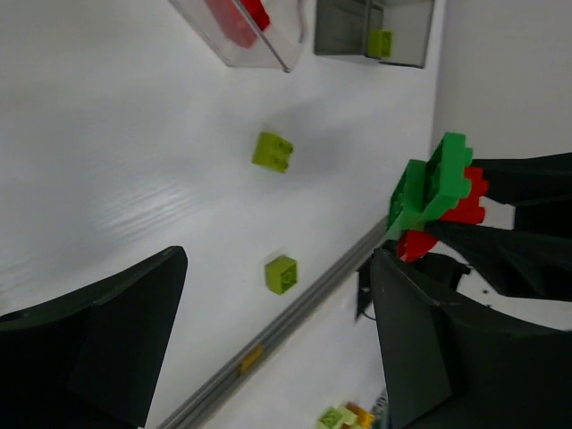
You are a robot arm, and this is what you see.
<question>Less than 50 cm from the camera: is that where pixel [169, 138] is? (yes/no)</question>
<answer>yes</answer>
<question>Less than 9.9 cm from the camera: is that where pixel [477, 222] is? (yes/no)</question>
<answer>no</answer>
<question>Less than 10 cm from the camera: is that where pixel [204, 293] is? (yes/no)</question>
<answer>no</answer>
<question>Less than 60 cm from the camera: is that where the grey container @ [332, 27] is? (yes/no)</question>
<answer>yes</answer>
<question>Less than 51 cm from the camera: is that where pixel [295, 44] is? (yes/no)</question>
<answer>yes</answer>
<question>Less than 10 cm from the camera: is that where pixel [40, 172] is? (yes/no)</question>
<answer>no</answer>
